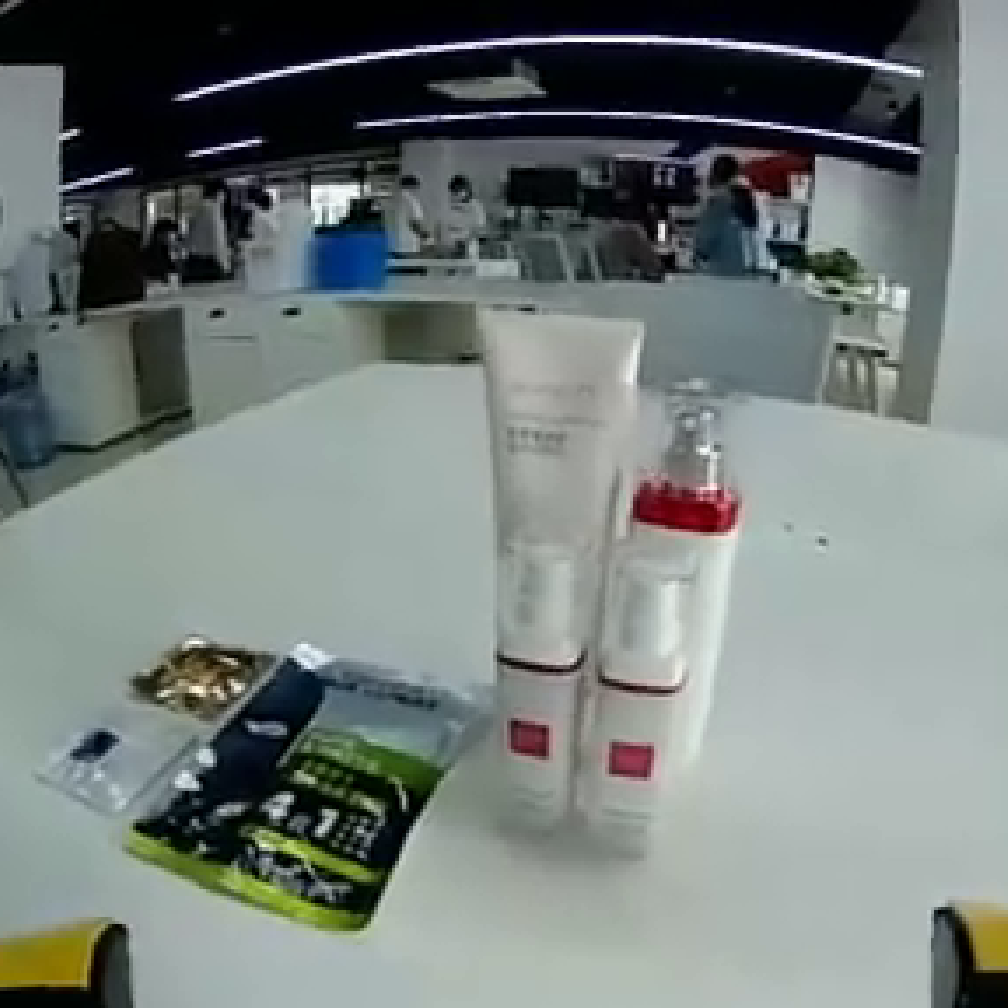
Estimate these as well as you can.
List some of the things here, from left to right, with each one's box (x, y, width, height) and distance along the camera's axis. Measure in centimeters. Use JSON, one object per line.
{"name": "clear plastic packet", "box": [38, 700, 168, 116], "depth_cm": 30.9}
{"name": "black green snack packet", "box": [126, 644, 357, 287], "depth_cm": 28.6}
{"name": "gold foil packet", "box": [130, 637, 146, 84], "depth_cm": 36.6}
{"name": "blue box", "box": [312, 228, 76, 62], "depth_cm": 266.5}
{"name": "red and white bottle", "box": [497, 542, 91, 288], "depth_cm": 23.9}
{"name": "red and white bottle", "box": [578, 556, 112, 294], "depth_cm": 24.3}
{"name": "red and white bottle", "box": [626, 382, 116, 384], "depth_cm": 25.4}
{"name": "green potted plant", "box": [805, 248, 59, 39], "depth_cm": 472.5}

